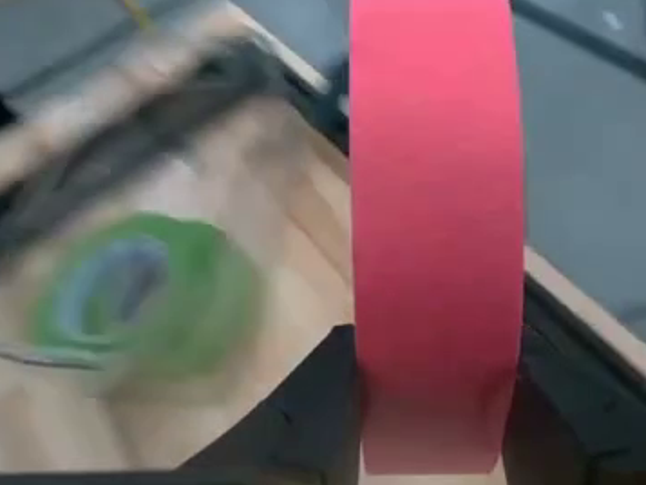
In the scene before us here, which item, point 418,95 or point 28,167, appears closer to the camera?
point 418,95

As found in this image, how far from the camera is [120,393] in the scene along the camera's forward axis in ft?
1.342

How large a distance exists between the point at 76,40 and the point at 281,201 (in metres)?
2.496

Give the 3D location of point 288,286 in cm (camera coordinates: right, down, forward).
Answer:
(-2.3, 3.1, 41.8)

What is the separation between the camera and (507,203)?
0.079m

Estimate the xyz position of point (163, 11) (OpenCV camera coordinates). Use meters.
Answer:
(-0.669, -0.979, 2.548)

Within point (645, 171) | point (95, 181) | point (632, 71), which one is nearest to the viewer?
point (95, 181)

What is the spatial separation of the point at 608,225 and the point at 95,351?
1243mm

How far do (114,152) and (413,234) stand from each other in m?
0.518

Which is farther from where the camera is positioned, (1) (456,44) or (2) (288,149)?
(2) (288,149)

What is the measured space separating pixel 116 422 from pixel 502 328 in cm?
37.0

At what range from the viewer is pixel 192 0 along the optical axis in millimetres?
2527

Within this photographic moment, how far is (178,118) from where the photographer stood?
1.809ft

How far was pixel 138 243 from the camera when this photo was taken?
1.347 ft

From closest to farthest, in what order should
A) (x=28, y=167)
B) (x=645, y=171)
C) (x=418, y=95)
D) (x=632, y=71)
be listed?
(x=418, y=95) < (x=28, y=167) < (x=645, y=171) < (x=632, y=71)

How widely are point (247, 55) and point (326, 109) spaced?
132mm

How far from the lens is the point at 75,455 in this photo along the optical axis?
392mm

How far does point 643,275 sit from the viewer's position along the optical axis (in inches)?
47.97

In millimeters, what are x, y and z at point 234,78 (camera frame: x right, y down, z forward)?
(-82, -153, 557)

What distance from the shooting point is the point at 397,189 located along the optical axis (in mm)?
77

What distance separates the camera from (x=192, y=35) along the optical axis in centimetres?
64.0

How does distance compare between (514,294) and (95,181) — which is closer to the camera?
(514,294)

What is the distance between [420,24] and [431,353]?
1.84 inches
